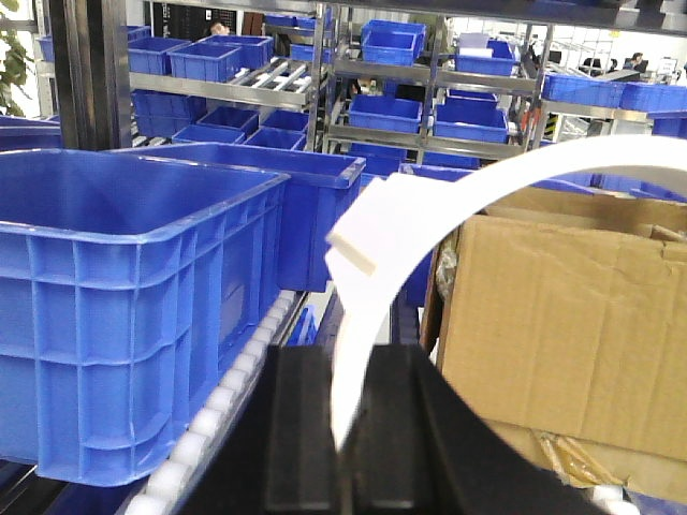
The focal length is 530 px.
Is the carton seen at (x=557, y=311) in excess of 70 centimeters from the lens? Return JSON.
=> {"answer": false}
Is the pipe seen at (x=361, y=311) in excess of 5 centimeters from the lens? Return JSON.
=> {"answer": true}
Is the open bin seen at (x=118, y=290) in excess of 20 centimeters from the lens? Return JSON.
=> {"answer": true}
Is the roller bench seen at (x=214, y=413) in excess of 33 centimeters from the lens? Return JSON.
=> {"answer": true}
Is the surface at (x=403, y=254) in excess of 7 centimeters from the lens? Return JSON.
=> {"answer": true}
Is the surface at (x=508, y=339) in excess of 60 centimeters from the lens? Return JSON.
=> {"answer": false}
